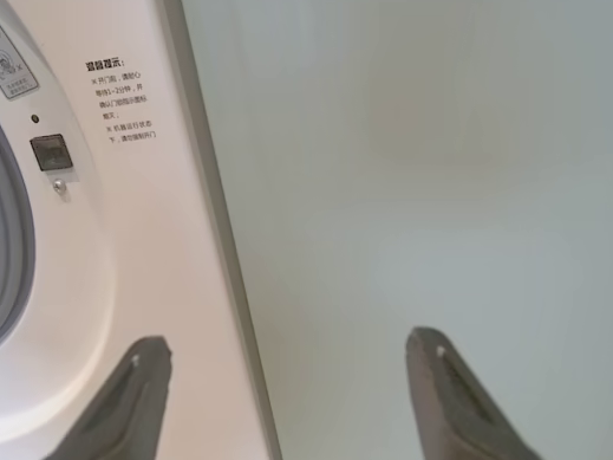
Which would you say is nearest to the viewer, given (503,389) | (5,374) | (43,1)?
(43,1)

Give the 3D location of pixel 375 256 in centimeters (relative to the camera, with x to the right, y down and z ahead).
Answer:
(4.1, 1.6, 35.9)

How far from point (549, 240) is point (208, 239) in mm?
206

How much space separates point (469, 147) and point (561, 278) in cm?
10.6

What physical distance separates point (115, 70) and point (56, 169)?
8.9 cm

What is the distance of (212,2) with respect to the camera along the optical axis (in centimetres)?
30.0

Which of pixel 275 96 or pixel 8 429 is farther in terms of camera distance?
pixel 8 429

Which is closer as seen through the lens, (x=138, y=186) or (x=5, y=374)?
(x=138, y=186)

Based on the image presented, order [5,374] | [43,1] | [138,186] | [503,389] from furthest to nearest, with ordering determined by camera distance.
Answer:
[5,374], [503,389], [138,186], [43,1]

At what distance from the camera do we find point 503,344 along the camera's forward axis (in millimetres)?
383

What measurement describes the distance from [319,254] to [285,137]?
7.7 centimetres

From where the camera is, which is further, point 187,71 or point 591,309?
point 591,309

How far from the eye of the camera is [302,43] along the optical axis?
12.05 inches

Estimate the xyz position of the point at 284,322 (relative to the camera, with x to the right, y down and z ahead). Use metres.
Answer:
(-0.016, 0.063, 0.388)

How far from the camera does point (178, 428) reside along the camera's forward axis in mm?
446

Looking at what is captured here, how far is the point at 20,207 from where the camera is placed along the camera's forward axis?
1.262 ft

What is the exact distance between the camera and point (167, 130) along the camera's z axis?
12.97 inches

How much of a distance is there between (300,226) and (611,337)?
215 millimetres

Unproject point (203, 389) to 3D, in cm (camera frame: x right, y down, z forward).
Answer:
(-7.8, 12.0, 42.3)

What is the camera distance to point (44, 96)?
345 mm

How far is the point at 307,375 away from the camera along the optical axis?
40.8 centimetres

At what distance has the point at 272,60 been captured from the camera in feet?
1.021

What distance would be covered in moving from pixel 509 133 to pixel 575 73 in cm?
4.2
